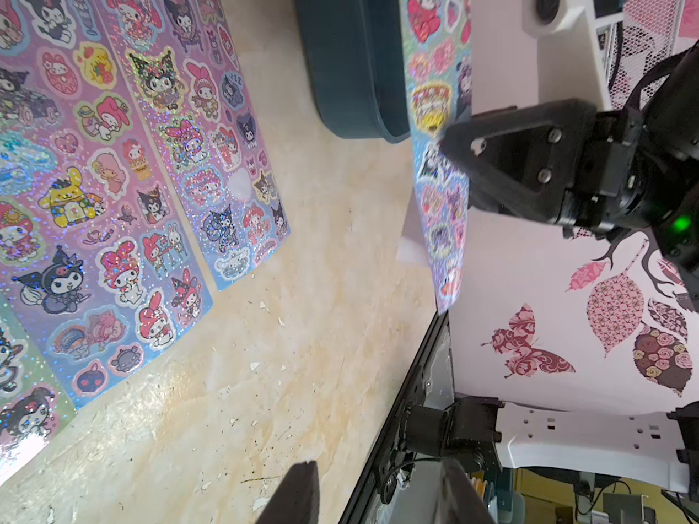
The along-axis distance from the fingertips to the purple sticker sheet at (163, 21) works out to 17.4 centimetres.
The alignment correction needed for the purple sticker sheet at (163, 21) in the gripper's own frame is 11.2 centimetres to the left and 11.3 centimetres up.
